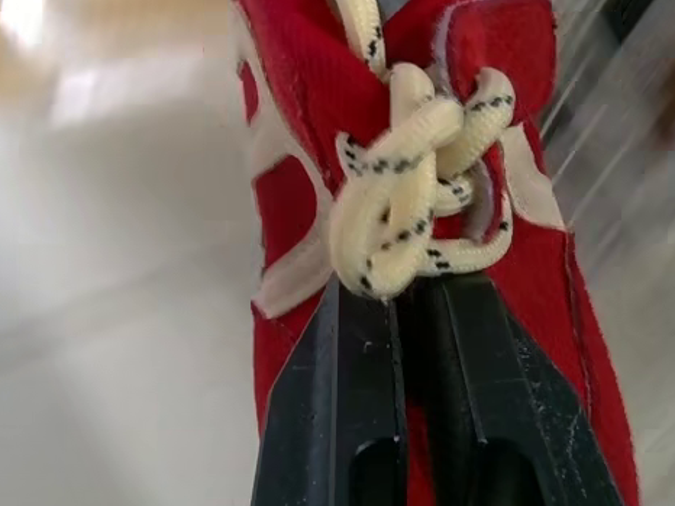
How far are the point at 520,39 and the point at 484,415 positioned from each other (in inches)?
2.25

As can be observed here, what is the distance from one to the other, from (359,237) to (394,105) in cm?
1.9

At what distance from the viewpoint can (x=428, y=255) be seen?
0.241 feet

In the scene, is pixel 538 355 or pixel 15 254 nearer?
pixel 538 355

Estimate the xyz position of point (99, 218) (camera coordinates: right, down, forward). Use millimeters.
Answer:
(-107, -16, 259)

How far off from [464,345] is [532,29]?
52 mm

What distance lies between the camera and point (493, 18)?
84 millimetres

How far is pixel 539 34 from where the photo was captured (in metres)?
0.088

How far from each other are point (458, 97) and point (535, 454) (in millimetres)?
47

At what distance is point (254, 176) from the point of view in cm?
11.0

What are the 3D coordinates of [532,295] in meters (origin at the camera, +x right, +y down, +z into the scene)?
(0.031, 0.007, 0.093)

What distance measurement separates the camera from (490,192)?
82 mm

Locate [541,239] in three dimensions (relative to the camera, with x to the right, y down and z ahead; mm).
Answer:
(34, -2, 96)

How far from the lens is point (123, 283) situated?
0.245 metres

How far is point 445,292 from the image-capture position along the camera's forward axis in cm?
7.3

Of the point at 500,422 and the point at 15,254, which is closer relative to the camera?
the point at 500,422

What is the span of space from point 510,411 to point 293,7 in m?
0.067

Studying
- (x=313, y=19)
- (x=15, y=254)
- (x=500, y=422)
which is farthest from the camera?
(x=15, y=254)

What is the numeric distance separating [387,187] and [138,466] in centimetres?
17.8

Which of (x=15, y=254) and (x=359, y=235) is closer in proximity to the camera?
(x=359, y=235)

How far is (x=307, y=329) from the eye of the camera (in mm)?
71

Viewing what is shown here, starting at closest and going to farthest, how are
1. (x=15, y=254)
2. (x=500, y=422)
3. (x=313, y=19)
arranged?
1. (x=500, y=422)
2. (x=313, y=19)
3. (x=15, y=254)

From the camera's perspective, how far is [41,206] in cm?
25.4
